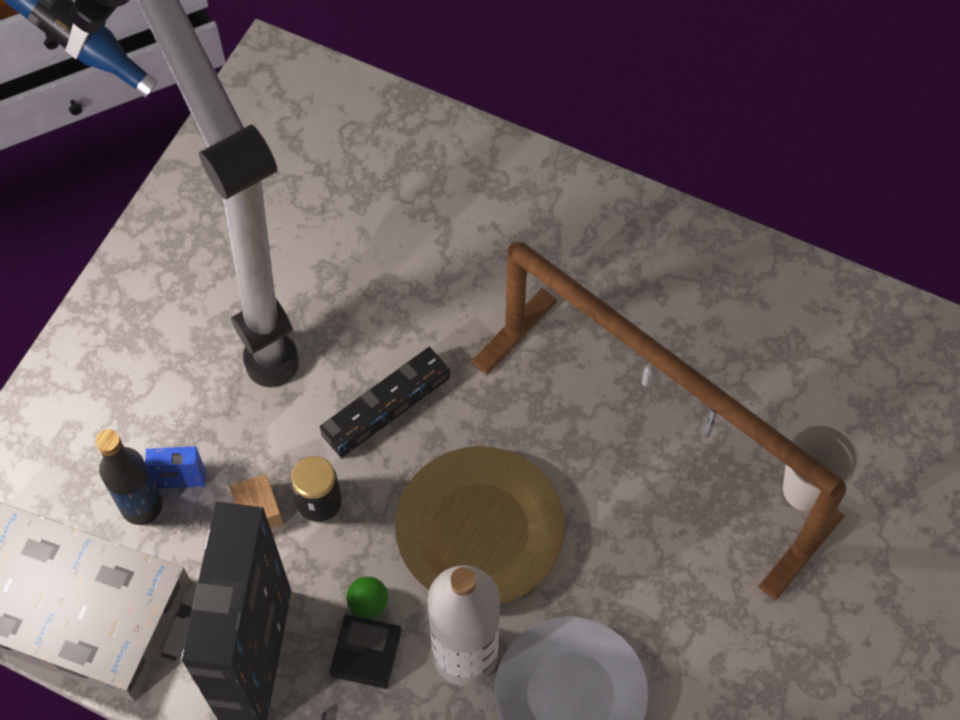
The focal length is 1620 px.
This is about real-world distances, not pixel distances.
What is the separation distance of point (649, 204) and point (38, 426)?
3.172 ft

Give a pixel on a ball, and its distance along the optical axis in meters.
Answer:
(367, 597), 2.156 meters

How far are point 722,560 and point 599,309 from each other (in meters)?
0.403

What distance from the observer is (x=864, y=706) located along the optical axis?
2.148 metres

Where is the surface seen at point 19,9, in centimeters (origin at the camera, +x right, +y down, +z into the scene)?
(-64.3, -48.9, 226.6)

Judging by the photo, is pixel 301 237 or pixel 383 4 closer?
pixel 301 237

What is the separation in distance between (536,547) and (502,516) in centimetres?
6.7

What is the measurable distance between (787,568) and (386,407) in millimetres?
600

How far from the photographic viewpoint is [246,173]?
176.3cm

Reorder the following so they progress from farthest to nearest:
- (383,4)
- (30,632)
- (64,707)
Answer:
1. (383,4)
2. (64,707)
3. (30,632)

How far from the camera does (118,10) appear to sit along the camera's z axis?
303.7cm

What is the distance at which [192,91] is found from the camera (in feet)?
6.023

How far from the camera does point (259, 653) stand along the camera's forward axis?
2.020 metres

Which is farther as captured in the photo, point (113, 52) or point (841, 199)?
point (841, 199)

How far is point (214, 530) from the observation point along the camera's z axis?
1917 mm

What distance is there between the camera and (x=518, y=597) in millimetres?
2190

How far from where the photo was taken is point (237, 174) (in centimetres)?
175.9

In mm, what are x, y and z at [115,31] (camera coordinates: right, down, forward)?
(-692, -624, 3082)
